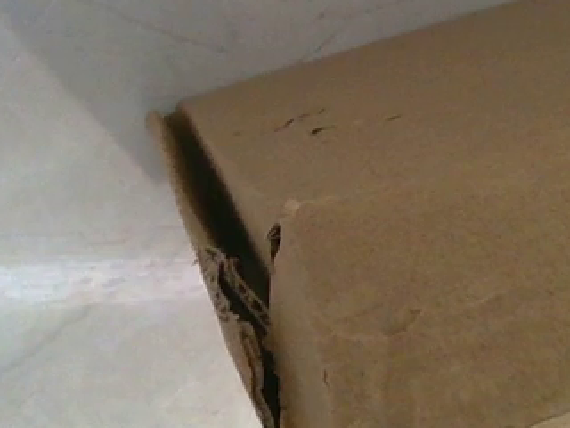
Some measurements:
distance camera the point at (182, 266)
Answer in millimeters. Roughly is fine.

Approximately 275 mm.

What is the true 3D distance from the point at (48, 229) to the point at (260, 72)? Answer in millimeters. Roughly is fine.

Approximately 95 mm.

Guess how far the point at (48, 229) is from the lens. Answer in millimeters. Roughly is fine.

Approximately 256 mm.

The point at (20, 373) is how far from the camera? Answer in millimeters. Roughly is fine.

Approximately 272 mm.

Tell me the distance between the camera and the point at (211, 45). Answer in millimeters. Roughly is fine.

Approximately 249 mm.

I'd like the distance from the camera to the point at (120, 364). Answer in millimeters. Roughly is fine.

Approximately 283 mm.

